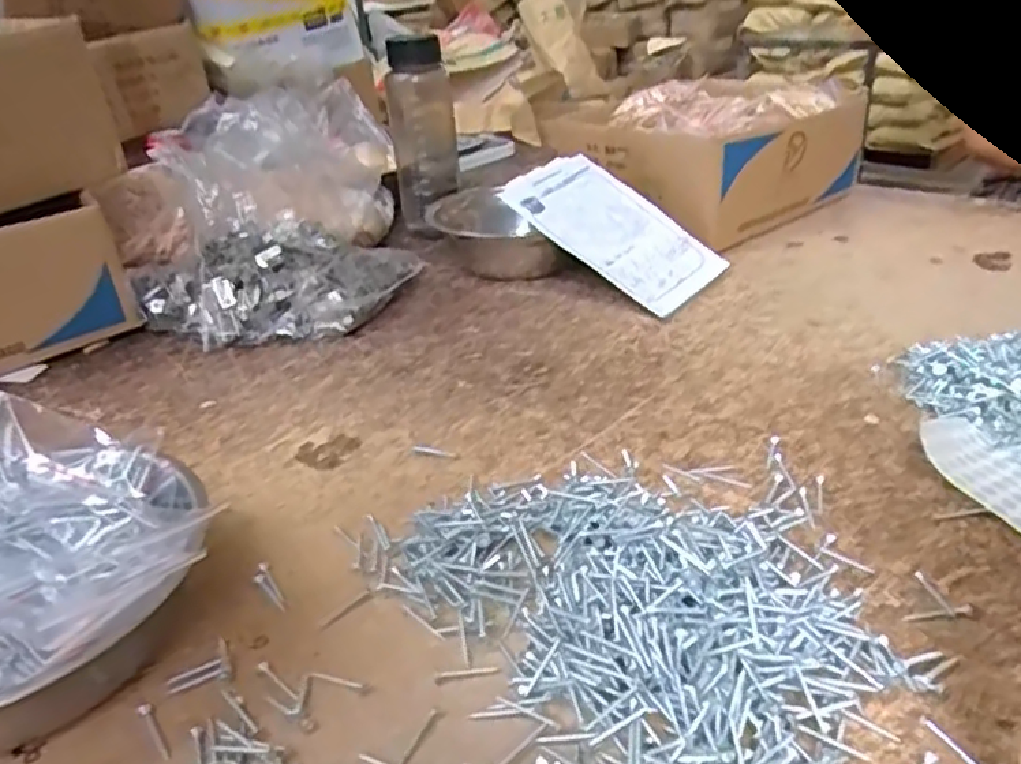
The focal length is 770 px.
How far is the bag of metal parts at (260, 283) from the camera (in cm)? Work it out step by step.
Edge pixels: (135, 293), (423, 266)
True span ≈ 29.6 cm
Span in pixels = √((423 − 135)² + (293 − 266)²) = 289 px
Distance = focal length × true span ÷ span in pixels = 770 × 29.6 ÷ 289 = 78.9 cm
